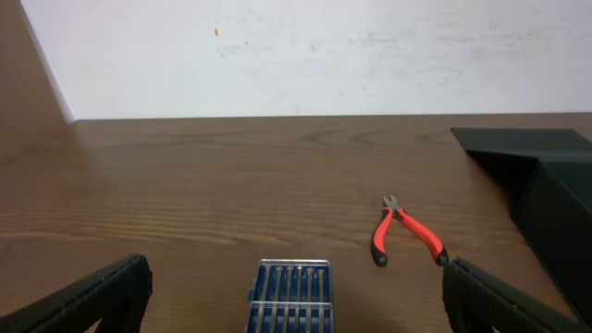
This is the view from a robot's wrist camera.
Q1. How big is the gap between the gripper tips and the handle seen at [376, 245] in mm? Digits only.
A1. 227

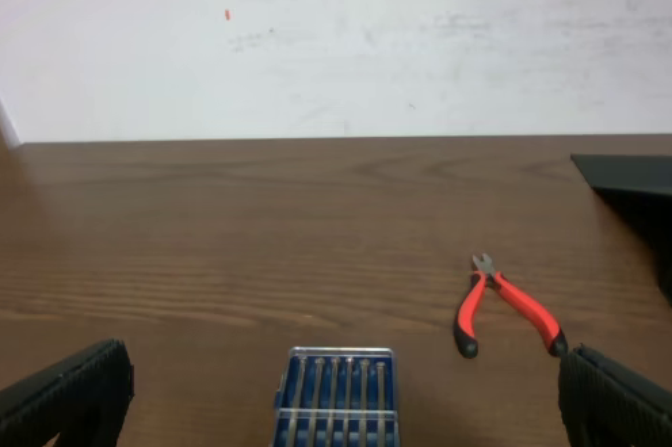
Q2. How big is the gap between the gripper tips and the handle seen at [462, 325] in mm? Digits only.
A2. 228

